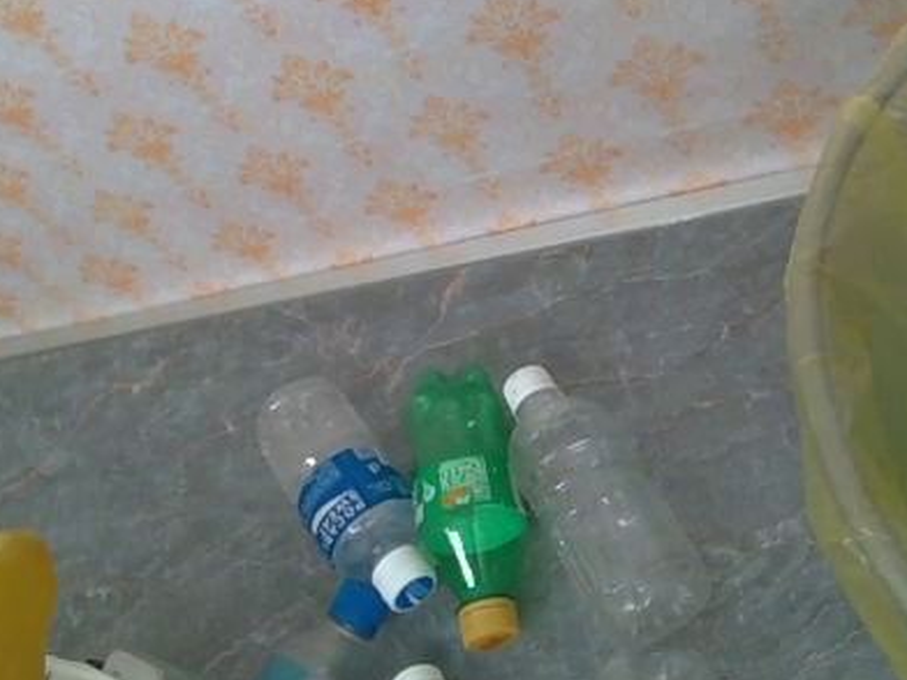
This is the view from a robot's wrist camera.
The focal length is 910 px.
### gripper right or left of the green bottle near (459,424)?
Right.

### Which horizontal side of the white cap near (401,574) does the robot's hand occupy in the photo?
Right.

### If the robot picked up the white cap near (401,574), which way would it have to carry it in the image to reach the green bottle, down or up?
Up.

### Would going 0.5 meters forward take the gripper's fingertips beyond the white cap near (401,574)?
Yes.

